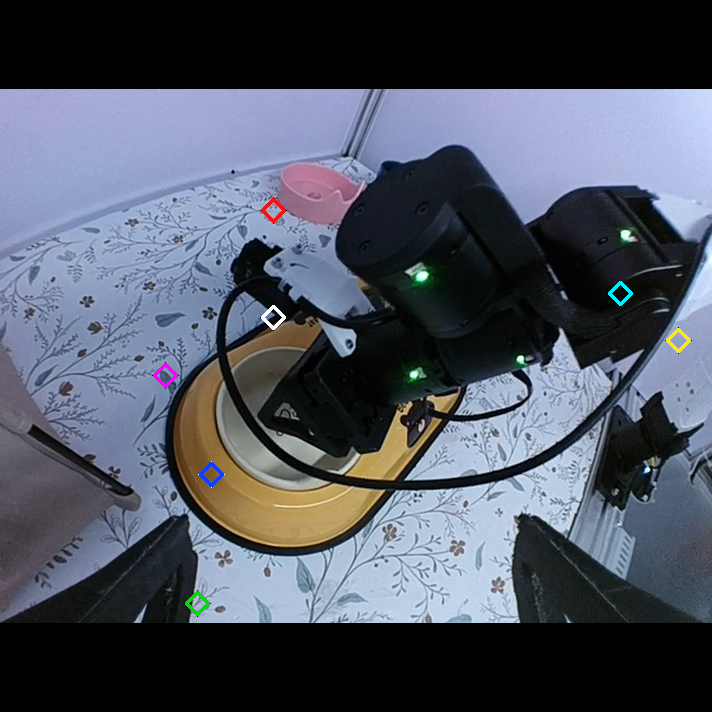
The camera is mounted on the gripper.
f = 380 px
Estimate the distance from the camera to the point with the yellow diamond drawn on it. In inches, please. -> Around 20.8in.
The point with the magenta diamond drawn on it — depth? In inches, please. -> The depth is 12.9in.
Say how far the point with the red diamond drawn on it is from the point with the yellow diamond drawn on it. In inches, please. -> Around 29.6in, point to point.
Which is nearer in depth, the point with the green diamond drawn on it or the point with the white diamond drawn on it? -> It's the point with the green diamond drawn on it.
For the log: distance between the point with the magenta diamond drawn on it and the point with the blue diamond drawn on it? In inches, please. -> Roughly 4.8in.
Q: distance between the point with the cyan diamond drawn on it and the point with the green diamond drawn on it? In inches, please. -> Best guess: 12.9in.
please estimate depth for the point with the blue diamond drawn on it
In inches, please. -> Maybe 10.3in.
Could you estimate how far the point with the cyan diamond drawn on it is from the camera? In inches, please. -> The depth is 5.1in.
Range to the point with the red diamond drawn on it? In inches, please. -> Roughly 21.0in.
